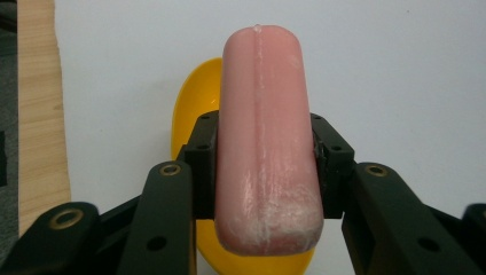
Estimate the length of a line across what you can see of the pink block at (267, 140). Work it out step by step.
True size ≈ 3.2 cm
Edge pixels: (218, 140), (312, 140)
Apparent size = 312 - 218 = 94 px
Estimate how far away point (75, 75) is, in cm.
19.8
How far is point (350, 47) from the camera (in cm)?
24.7
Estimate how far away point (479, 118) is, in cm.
22.6
